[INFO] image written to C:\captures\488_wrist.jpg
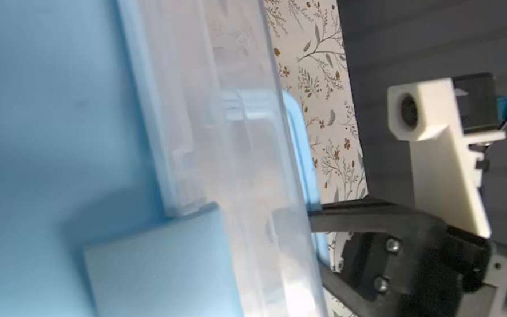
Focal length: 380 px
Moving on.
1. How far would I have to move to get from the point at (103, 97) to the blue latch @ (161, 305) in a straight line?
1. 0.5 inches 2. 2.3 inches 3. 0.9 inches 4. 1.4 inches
2
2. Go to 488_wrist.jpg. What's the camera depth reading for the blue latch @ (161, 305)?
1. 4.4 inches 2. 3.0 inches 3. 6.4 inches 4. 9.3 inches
1
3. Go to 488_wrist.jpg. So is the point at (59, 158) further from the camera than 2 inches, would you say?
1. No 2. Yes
2
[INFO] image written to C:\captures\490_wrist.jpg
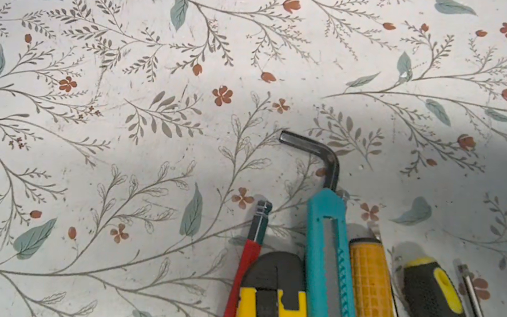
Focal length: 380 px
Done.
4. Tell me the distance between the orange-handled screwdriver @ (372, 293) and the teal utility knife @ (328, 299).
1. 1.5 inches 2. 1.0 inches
2
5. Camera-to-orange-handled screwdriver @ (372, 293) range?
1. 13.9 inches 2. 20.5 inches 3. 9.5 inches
3
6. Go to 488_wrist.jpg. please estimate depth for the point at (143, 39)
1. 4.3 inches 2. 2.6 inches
1
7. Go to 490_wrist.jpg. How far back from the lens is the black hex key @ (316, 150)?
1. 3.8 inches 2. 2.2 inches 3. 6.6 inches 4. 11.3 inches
4
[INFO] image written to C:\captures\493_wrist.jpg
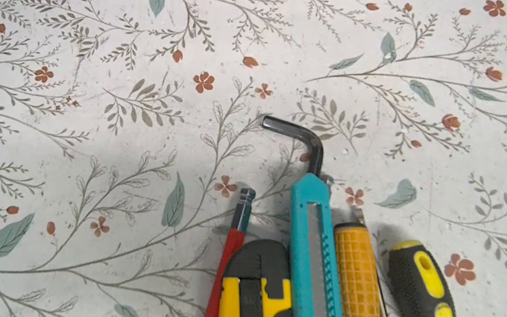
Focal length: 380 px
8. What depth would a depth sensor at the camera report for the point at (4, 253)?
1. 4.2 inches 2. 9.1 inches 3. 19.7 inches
2
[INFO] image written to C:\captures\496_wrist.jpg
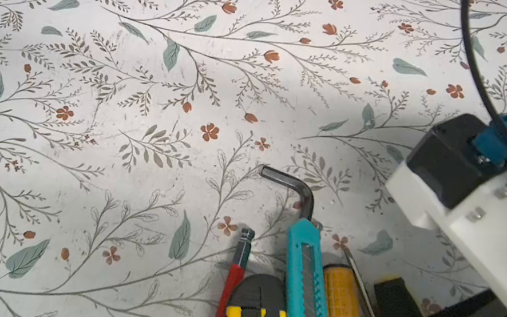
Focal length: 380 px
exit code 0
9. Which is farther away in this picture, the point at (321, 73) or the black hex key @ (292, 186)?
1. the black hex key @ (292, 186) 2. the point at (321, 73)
2
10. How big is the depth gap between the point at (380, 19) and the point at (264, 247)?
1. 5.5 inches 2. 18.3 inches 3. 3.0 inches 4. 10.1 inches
1
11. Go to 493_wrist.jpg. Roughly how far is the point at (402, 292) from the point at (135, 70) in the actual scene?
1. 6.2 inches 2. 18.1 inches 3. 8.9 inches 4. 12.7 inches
3
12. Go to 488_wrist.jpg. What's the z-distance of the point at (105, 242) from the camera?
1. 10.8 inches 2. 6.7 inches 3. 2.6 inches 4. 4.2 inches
4
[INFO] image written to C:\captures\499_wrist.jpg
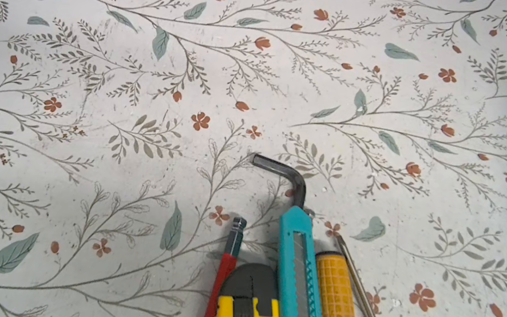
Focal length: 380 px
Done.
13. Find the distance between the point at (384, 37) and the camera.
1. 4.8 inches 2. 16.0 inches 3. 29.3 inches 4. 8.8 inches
2
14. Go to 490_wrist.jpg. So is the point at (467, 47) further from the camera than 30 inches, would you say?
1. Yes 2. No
2
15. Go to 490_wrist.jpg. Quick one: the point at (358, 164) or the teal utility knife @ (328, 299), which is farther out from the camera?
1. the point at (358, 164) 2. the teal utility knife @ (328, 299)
1
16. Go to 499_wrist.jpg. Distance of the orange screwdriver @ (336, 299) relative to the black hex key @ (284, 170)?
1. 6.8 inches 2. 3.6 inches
2
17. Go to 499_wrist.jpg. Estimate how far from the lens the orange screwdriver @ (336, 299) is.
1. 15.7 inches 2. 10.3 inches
2
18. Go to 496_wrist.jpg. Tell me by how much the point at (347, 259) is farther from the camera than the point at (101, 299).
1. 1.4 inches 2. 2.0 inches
2
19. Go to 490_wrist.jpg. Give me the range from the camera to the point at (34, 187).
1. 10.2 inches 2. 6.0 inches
1
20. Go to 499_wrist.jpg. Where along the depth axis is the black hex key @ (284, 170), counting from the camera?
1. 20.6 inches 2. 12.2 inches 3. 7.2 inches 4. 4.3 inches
2
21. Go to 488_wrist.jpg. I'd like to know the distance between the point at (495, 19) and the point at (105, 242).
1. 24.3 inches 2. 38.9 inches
1
